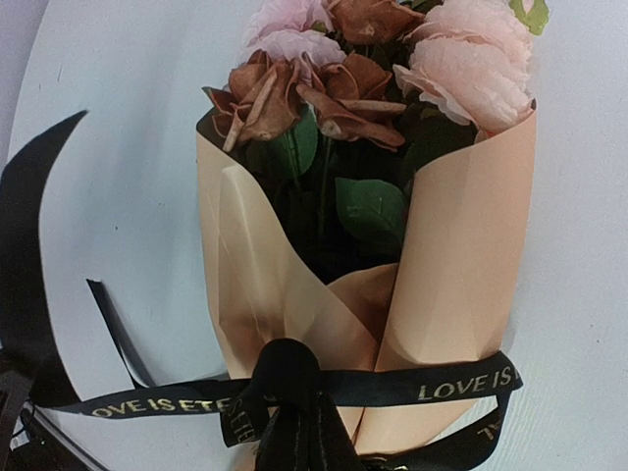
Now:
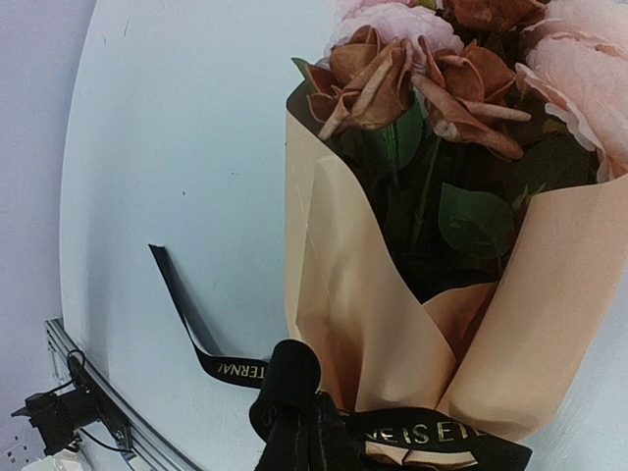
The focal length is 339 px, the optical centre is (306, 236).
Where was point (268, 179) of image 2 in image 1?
[191, 205]
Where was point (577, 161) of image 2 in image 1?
[456, 138]
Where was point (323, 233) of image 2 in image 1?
[233, 235]
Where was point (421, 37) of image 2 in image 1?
[304, 53]
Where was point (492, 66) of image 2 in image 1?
[367, 69]
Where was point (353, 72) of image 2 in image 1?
[248, 89]
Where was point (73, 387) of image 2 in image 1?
[26, 439]
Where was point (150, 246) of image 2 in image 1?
[88, 281]
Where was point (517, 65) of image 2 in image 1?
[394, 66]
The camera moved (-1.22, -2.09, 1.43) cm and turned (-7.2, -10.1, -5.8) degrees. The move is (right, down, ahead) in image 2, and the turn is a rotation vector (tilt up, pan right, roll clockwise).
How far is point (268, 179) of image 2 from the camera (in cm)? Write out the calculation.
In image 1: (191, 205)
Lens distortion: small
With the camera's turn undone = (191, 205) rotated by (7.2, 10.1, 5.8) degrees = (258, 155)
Parallax in y = 155 - 179 = -24 px
Pixels from centre = 155 - 236 = -81 px
Depth = (focal length × move down - pixels from centre × move ahead) / parallax = (339 × (-2.09) - (-81) × 1.43) / (-24) = (-708.51 - (-115.83)) / (-24) = -592.68 / (-24) = 24.7 cm
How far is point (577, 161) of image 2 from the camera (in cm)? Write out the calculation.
In image 1: (456, 138)
Lens distortion: too large to triangulate
Depth by eye ≈ 9.5 cm
